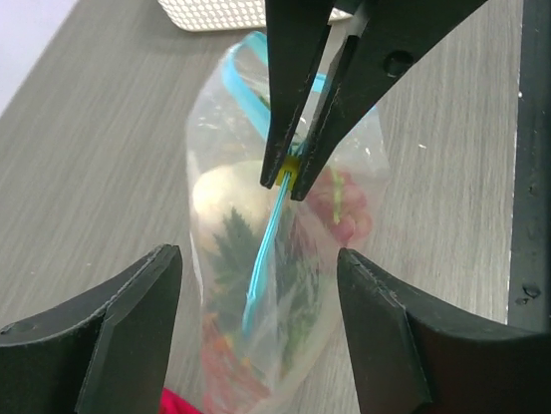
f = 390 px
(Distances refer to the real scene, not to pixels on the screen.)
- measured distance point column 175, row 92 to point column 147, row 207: 17.7cm
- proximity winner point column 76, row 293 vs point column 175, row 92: Point column 76, row 293
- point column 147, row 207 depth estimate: 46.8cm
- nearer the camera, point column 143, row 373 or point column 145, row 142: Point column 143, row 373
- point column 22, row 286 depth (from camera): 44.7cm
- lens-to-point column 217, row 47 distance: 56.7cm
